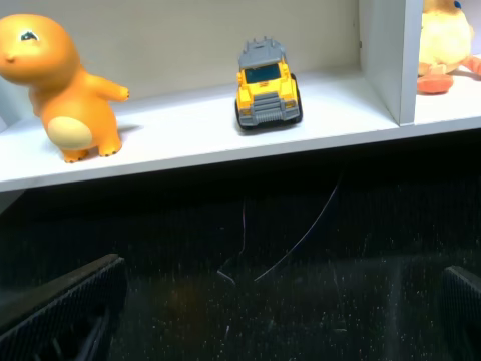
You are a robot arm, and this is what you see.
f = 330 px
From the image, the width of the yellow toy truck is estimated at 6 centimeters.
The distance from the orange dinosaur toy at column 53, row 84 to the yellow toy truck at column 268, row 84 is 20 centimeters.
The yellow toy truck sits 31 centimeters from the camera.
